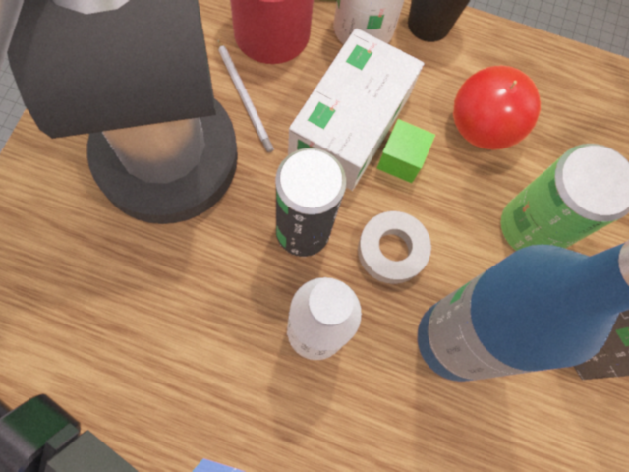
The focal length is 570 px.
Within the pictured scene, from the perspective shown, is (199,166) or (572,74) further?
(572,74)

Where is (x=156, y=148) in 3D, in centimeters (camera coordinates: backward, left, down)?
(-45.6, 12.8, -7.0)

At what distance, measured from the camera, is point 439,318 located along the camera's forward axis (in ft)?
1.513

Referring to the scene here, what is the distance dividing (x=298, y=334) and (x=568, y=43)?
45.8cm

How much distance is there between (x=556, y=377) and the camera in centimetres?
52.9

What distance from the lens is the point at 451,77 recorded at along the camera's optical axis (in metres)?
0.614

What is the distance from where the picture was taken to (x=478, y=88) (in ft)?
1.758

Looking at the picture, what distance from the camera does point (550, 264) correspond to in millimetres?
324

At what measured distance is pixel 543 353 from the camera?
1.101ft

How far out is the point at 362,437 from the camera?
0.502 m

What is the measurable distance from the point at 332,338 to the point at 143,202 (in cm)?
22.4

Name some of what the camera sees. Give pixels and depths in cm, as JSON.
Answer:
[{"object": "cube", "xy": [405, 151], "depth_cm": 54.2}, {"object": "can", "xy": [308, 201], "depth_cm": 42.0}, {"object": "bottle", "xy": [555, 304], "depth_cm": 31.1}]

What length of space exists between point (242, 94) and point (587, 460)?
0.470 metres

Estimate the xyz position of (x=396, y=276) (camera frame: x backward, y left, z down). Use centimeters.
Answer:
(-52.7, -7.5, 3.7)

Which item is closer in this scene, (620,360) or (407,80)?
(620,360)

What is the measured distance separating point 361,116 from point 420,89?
4.47 inches

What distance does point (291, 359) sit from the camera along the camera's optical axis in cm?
51.7

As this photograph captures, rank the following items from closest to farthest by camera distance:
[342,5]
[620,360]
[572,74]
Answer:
1. [620,360]
2. [342,5]
3. [572,74]
